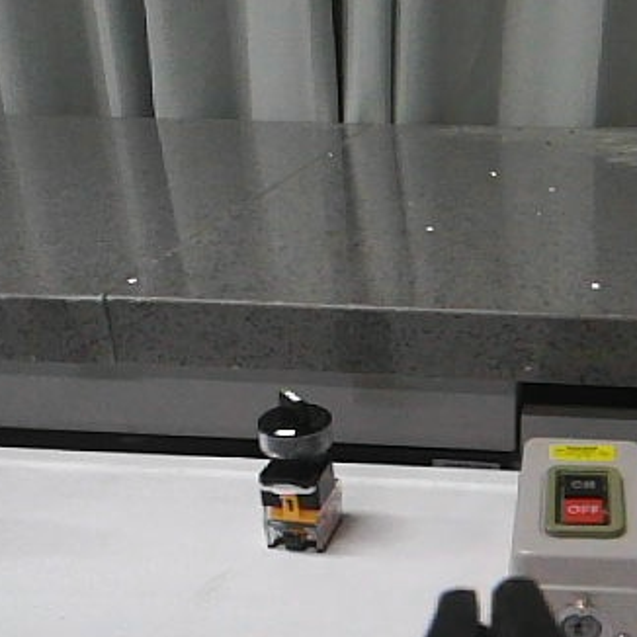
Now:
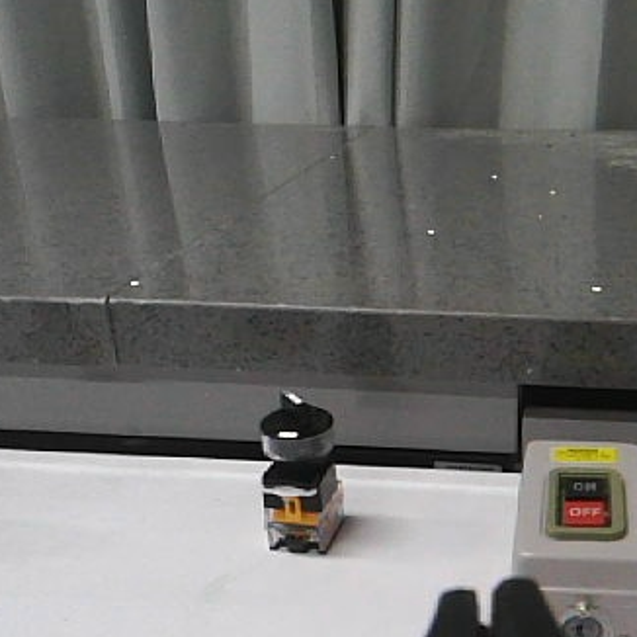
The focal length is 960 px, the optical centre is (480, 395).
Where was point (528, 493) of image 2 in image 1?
[527, 491]
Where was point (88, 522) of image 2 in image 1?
[86, 520]
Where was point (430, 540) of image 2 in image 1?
[429, 537]
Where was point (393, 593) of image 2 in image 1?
[391, 590]
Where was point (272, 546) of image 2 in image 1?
[270, 544]
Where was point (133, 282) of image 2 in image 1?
[131, 279]
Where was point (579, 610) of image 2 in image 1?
[578, 608]
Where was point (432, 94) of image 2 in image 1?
[431, 91]
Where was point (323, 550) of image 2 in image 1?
[321, 548]
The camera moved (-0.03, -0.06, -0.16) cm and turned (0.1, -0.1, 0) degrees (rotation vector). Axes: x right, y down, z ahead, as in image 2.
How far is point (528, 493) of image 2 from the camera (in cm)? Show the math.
Same point in image 1: (527, 491)
Lens distortion: small
Without the rotation = (527, 491) rotated by (-0.1, 0.1, 0) degrees = (529, 493)
Shift in x = 529 - 528 = 1 px, too small to triangulate
Depth ≈ 42.4 cm
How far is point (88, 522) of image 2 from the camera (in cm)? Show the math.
Same point in image 1: (86, 520)
Lens distortion: small
Without the rotation = (86, 520) rotated by (-0.1, 0.1, 0) degrees = (88, 522)
Shift in x = 88 - 88 = 0 px, too small to triangulate
Depth ≈ 49.4 cm
